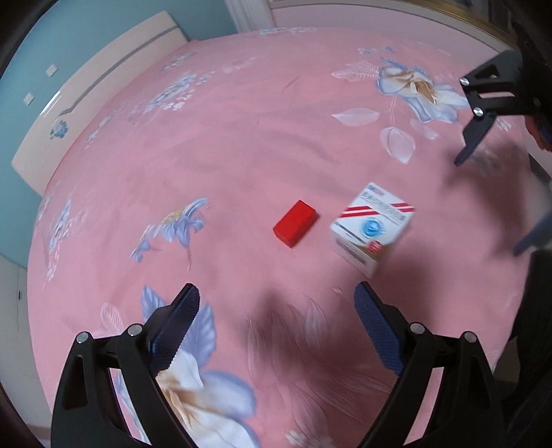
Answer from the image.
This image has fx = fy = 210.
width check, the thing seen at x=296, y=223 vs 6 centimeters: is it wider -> no
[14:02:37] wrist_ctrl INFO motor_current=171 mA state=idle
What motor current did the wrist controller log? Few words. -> 171 mA
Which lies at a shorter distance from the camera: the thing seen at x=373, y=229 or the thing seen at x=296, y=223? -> thing seen at x=373, y=229
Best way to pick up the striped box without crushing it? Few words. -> Grip opposite sides gently
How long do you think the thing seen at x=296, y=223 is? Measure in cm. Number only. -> 4.2
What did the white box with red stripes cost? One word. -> Unknown
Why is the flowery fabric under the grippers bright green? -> It isn't green; the flowery fabric is pink.
